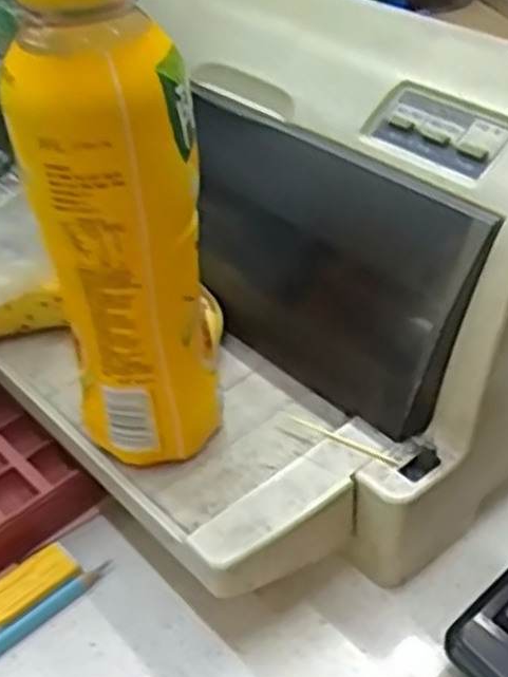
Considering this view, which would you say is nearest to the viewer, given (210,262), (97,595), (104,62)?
(104,62)

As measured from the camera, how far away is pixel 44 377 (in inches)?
16.72

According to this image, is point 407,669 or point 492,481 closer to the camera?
point 407,669

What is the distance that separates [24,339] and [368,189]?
0.197 metres

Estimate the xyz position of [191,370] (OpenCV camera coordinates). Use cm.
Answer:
(-2.7, 1.4, 36.1)

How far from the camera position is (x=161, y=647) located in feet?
1.192

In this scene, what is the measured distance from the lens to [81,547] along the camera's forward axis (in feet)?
1.331

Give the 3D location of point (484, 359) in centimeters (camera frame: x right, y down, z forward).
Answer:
(9.7, 0.9, 35.7)

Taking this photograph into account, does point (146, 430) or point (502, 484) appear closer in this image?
point (146, 430)

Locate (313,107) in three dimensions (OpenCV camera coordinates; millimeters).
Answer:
(29, -112, 421)

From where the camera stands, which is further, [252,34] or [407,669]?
[252,34]

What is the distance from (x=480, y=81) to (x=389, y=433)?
0.167 metres

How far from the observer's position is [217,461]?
380 mm

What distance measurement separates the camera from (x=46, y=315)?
0.460 metres

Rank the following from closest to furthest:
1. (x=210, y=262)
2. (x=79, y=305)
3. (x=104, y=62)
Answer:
(x=104, y=62) → (x=79, y=305) → (x=210, y=262)

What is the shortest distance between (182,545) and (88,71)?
184mm

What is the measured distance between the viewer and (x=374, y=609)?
0.376 m

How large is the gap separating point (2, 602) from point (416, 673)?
0.187 metres

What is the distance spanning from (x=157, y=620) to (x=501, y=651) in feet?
0.487

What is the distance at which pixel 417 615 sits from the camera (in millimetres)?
374

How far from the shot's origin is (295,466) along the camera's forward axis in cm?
36.7

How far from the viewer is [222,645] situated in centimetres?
36.2

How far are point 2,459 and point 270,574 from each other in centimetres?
15.7
